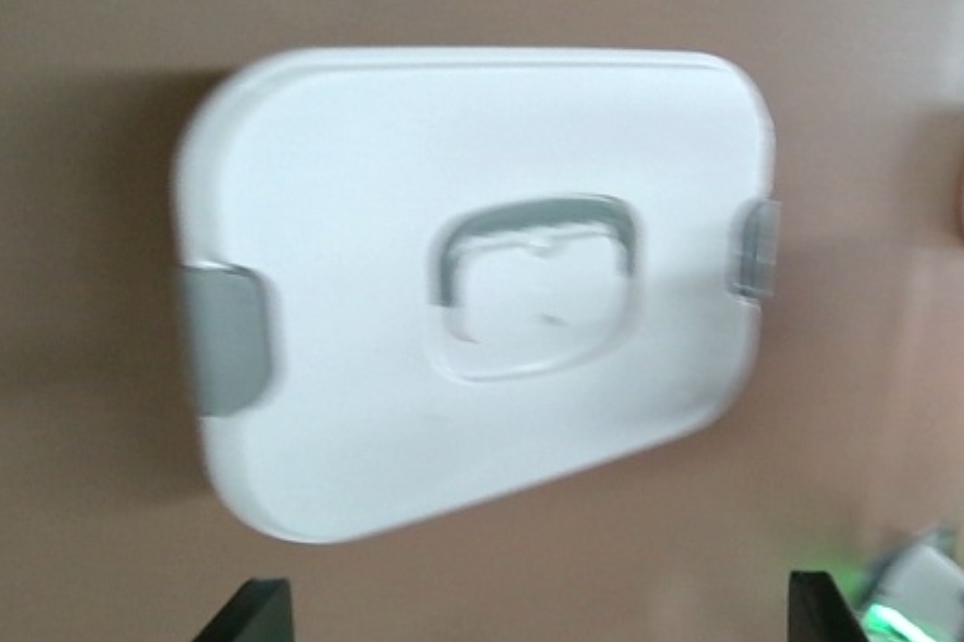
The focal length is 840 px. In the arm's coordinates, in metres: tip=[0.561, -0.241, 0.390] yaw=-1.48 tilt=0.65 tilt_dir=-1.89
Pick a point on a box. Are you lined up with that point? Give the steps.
Box: at (474, 286)
Spot straight below the gripper: (240, 269)
Error right in the picture ≈ 0.109 m
Error up in the picture ≈ -0.033 m
Picture right, in the arm's axes = (cos(yaw), sin(yaw)) = (cos(-1.48), sin(-1.48)) = (0.091, -0.996)
Picture up, in the arm's axes = (-sin(yaw), cos(yaw)) = (0.996, 0.091)
Move = error right × picture right + error up × picture up = 0.109 × (0.091, -0.996) + (-0.033) × (0.996, 0.091) = (-0.023, -0.112) m
New position = tip + move = (0.561, -0.241) + (-0.023, -0.112) = (0.538, -0.353) m
Distance to move = √((-0.023)² + (-0.112)²) = 0.114 m
Lined up (within 0.02 m)? 0.114 ≥ 0.02, so no
